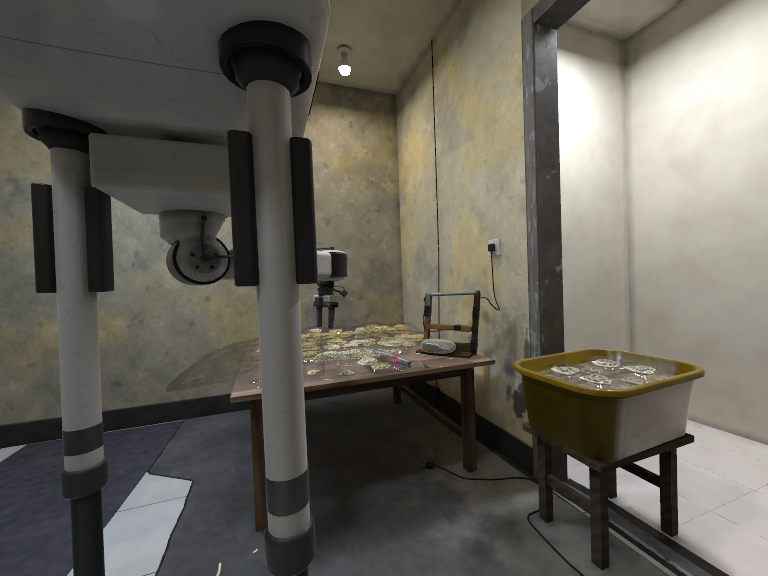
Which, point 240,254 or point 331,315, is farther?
point 331,315

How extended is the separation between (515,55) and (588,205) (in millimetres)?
1136

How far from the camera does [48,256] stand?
1.625ft

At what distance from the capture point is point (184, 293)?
2254 mm

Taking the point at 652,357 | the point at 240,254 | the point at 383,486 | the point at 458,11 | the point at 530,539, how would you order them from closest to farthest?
the point at 240,254, the point at 530,539, the point at 652,357, the point at 383,486, the point at 458,11

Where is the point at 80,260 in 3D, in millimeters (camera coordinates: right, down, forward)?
(-483, -44, 508)

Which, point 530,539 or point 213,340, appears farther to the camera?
point 213,340

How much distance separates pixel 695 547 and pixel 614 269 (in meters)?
1.626

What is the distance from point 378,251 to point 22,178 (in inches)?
91.92

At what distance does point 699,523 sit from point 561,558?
0.587 meters

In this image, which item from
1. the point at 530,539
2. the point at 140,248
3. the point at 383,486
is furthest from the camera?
the point at 140,248

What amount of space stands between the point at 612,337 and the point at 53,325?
3679mm

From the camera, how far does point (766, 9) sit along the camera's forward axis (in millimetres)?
1605

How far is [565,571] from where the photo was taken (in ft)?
3.266

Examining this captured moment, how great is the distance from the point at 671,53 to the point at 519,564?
287.0cm

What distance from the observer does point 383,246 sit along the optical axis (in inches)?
108.53

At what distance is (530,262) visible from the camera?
1.429 metres

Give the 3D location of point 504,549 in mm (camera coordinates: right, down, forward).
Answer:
(409, 888, 1084)

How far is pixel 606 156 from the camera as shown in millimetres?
2187

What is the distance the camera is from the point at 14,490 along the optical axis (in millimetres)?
1508

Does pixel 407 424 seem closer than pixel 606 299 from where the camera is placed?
Yes

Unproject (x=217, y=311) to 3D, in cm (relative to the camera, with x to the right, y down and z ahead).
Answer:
(-121.3, 17.1, 232.5)

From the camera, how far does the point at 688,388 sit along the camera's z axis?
105.9cm
